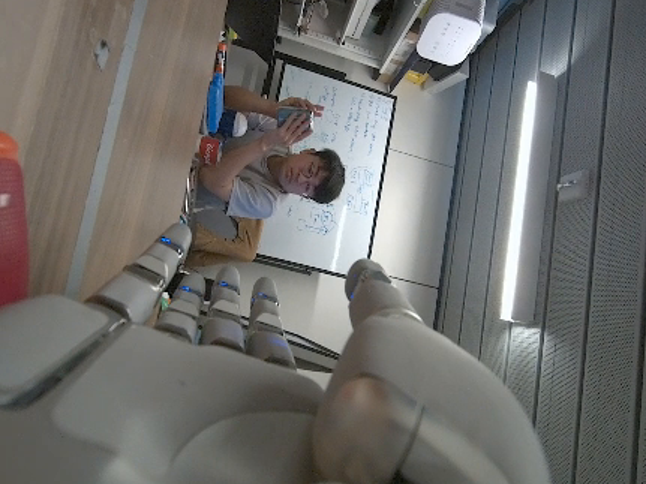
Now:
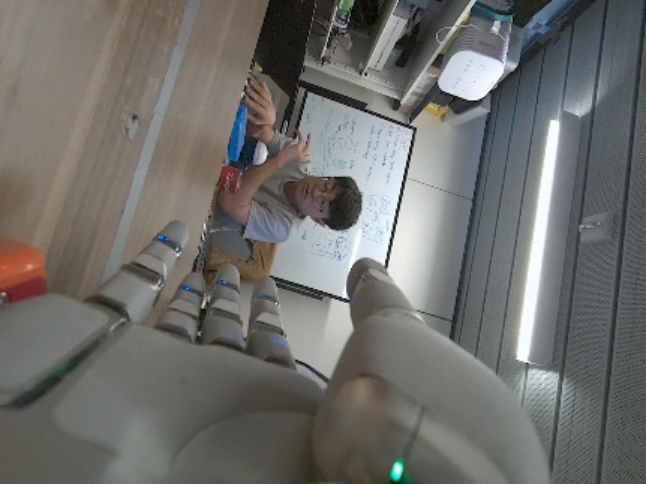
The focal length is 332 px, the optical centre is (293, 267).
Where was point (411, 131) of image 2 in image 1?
[391, 100]
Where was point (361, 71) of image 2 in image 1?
[339, 40]
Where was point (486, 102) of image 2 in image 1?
[465, 67]
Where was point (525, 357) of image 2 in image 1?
[508, 316]
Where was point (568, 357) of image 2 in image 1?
[549, 313]
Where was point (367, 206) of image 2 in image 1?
[351, 178]
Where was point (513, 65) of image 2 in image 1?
[490, 27]
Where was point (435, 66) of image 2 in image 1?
[413, 32]
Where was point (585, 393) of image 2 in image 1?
[564, 348]
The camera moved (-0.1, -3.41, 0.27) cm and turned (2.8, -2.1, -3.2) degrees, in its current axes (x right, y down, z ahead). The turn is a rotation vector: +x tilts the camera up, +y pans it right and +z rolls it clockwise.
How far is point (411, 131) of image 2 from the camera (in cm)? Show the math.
In image 1: (391, 100)
Lens distortion: small, but non-square pixels can throw off triangulation
Estimated depth ≈ 221.4 cm
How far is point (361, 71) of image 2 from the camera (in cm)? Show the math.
In image 1: (339, 40)
Lens distortion: small, but non-square pixels can throw off triangulation
Estimated depth ≈ 224.1 cm
